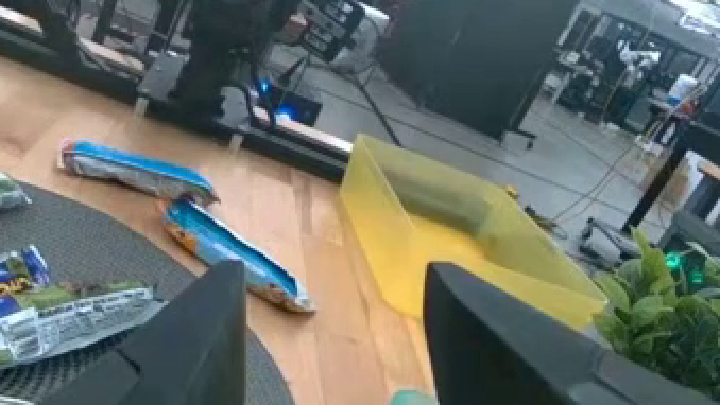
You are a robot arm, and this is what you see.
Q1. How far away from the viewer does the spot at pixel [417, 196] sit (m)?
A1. roughly 0.787m

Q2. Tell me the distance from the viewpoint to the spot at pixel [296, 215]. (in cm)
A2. roughly 64.1cm

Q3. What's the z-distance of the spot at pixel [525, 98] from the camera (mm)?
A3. roughly 5304mm

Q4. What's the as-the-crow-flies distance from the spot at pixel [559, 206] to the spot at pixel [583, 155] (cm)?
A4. roughly 83.3cm

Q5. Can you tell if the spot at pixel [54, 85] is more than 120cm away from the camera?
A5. no

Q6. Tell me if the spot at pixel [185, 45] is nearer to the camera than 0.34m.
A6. no

